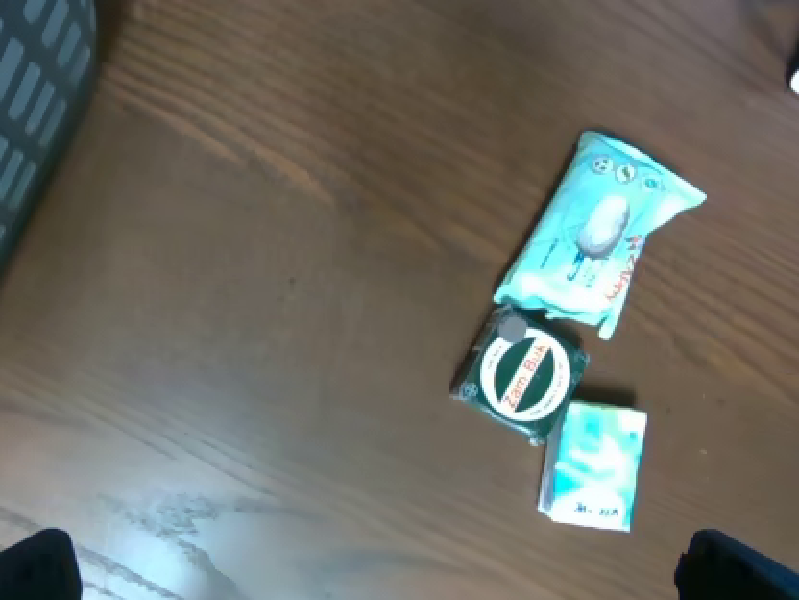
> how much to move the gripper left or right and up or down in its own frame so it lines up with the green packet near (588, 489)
Right: 13.0 centimeters, down: 17.0 centimeters.
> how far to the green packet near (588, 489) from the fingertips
Roughly 31.4 centimeters.
